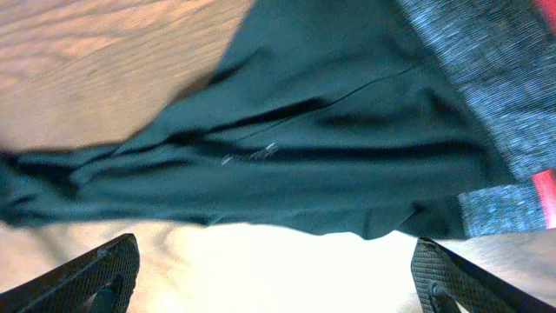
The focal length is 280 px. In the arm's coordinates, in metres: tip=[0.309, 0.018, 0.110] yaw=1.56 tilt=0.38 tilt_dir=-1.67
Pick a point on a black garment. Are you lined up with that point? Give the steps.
Black garment: pixel (328, 136)
Where the gripper would land: (333, 153)
Error right in the picture ≈ -0.004 m
Error up in the picture ≈ 0.011 m
Picture right, in the arm's axes = (cos(yaw), sin(yaw)) = (cos(1.56), sin(1.56)) = (0.011, 1.000)
Picture up, in the arm's axes = (-sin(yaw), cos(yaw)) = (-1.000, 0.011)
Move = error right × picture right + error up × picture up = -0.004 × (0.011, 1.000) + 0.011 × (-1.000, 0.011) = (-0.011, -0.004) m
New position = tip + move = (0.309, 0.018) + (-0.011, -0.004) = (0.298, 0.014) m
Length of the move = √((-0.011)² + (-0.004)²) = 0.012 m
Lined up (within 0.02 m)? 0.012 < 0.02, so yes
